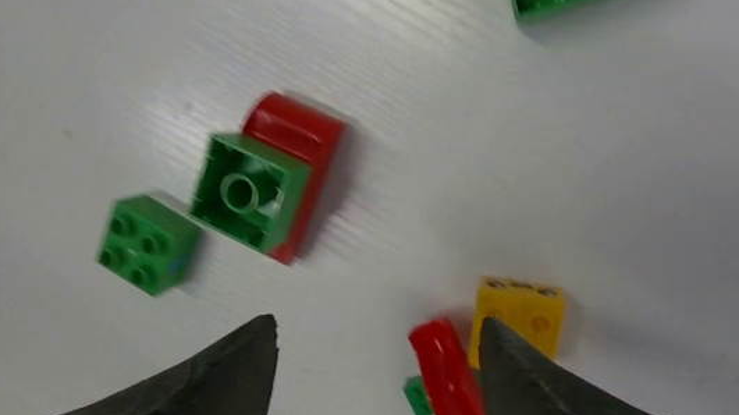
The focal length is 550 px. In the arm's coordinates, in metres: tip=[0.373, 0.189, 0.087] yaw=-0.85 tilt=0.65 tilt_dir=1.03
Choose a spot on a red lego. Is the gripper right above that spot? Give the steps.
Red lego: pixel (450, 390)
Going straight down, the gripper lands at: (426, 260)
Gap right in the picture ≈ 0.014 m
Gap up in the picture ≈ -0.045 m
Picture right, in the arm's axes = (cos(yaw), sin(yaw)) = (cos(-0.85), sin(-0.85)) = (0.660, -0.751)
Picture up, in the arm's axes = (-sin(yaw), cos(yaw)) = (0.751, 0.660)
Move = gap right * picture right + gap up * picture up = 0.014 * (0.660, -0.751) + (-0.045) * (0.751, 0.660) = (-0.025, -0.040) m
New position = tip + move = (0.373, 0.189) + (-0.025, -0.040) = (0.348, 0.149) m
Distance to move = sqrt((-0.025)^2 + (-0.040)^2) = 0.047 m
Lined up (within 0.02 m)? 0.047 >= 0.02, so no
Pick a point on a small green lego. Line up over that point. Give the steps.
Small green lego: pixel (148, 244)
Going straight down, the gripper lands at: (426, 260)
Gap right in the picture ≈ -0.116 m
Gap up in the picture ≈ 0.005 m
Picture right, in the arm's axes = (cos(yaw), sin(yaw)) = (cos(-0.85), sin(-0.85)) = (0.660, -0.751)
Picture up, in the arm's axes = (-sin(yaw), cos(yaw)) = (0.751, 0.660)
Move = gap right * picture right + gap up * picture up = -0.116 * (0.660, -0.751) + 0.005 * (0.751, 0.660) = (-0.073, 0.090) m
New position = tip + move = (0.373, 0.189) + (-0.073, 0.090) = (0.300, 0.279) m
Distance to move = sqrt((-0.073)^2 + 0.090^2) = 0.116 m
Lined up already (within 0.02 m)? 0.116 >= 0.02, so no
